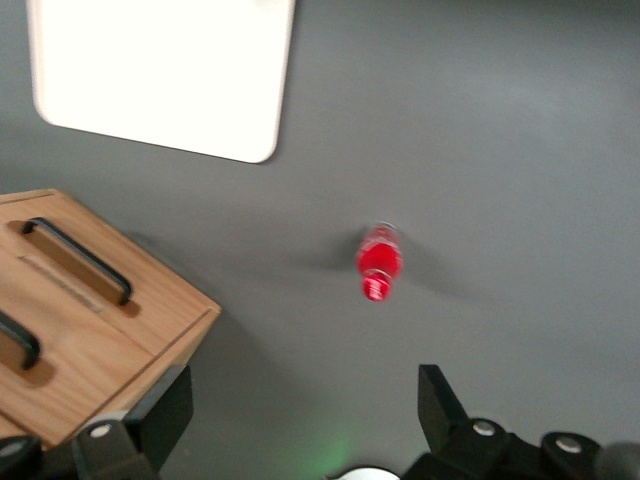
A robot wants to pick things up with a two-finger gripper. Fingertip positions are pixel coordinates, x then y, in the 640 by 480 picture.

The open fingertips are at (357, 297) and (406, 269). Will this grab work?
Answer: Yes

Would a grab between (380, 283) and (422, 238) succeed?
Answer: No

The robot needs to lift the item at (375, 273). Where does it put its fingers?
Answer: [[353, 271], [402, 275]]

